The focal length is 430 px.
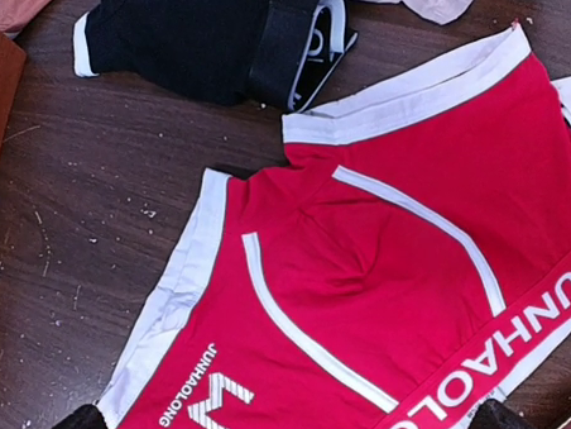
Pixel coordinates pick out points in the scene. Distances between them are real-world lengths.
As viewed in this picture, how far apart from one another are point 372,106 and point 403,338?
0.151 metres

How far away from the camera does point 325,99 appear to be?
293 mm

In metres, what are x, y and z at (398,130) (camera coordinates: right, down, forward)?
(0.075, -0.055, 0.275)

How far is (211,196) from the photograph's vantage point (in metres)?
0.280

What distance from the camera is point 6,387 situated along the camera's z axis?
280 mm

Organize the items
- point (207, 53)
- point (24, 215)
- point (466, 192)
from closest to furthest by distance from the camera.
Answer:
point (466, 192) → point (207, 53) → point (24, 215)

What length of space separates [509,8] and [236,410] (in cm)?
36.0

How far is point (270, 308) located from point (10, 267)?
8.75 inches

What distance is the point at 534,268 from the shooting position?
239 mm

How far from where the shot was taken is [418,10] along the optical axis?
29.3 cm

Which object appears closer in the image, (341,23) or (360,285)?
(360,285)

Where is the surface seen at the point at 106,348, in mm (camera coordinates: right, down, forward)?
(-126, 95, 276)

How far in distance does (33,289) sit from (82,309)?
0.052 meters

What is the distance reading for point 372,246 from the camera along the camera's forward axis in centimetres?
25.2

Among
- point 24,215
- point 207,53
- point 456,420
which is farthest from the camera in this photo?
point 24,215

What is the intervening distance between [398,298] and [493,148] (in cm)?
11.8

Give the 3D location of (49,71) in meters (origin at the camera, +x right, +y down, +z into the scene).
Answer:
(-0.219, -0.132, 0.343)

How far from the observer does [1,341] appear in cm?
29.0

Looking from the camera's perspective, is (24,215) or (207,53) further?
(24,215)

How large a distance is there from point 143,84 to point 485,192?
266 mm

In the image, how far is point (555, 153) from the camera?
0.248 metres

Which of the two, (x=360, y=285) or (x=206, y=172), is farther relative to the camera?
(x=206, y=172)

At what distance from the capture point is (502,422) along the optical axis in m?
0.079
